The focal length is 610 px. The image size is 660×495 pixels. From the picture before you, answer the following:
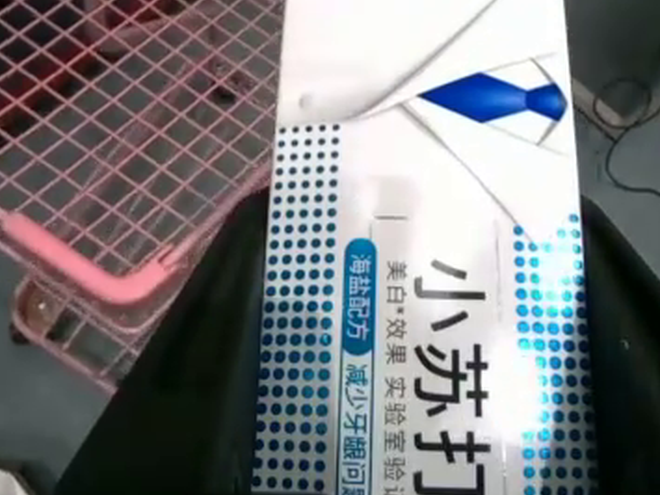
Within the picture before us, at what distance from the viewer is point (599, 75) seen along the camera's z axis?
4.730ft

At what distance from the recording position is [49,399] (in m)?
0.956

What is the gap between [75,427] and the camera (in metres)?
0.950

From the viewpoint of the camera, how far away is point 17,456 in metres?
0.923

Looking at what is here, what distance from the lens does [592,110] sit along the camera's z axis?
1.368 m

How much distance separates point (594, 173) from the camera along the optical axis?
4.322ft
